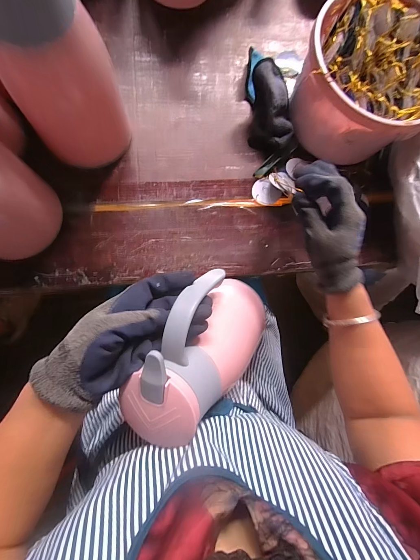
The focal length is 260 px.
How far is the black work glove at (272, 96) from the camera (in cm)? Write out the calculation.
Edge pixels: (266, 57), (271, 155)
True size ≈ 17.1 cm
Size in the image = √((271 - 266)² + (155 - 57)²) = 98 px
Distance = focal length × true size / size in the image = 260 × 17.1 / 98 = 45.4 cm
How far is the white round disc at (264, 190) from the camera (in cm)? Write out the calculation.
Edge pixels: (254, 181), (274, 203)
True size ≈ 5.3 cm
Size in the image = √((274 - 254)² + (203 - 181)²) = 30 px
Distance = focal length × true size / size in the image = 260 × 5.3 / 30 = 45.9 cm
